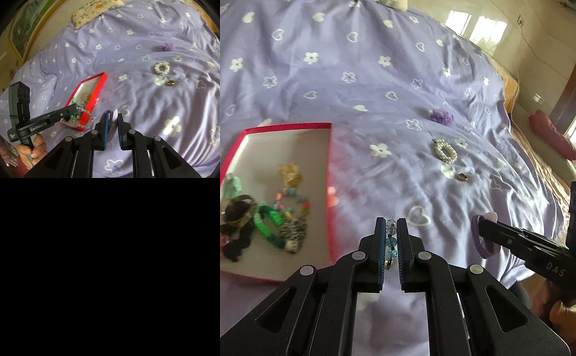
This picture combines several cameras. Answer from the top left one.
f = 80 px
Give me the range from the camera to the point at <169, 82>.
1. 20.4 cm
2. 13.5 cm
1

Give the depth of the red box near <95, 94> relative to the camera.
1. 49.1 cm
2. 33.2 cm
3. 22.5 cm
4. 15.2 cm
2

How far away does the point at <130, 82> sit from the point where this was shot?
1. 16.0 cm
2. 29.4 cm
2

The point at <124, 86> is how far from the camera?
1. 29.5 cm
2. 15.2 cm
1

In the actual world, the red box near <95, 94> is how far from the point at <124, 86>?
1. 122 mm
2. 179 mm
1

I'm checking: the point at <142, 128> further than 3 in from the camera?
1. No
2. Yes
2

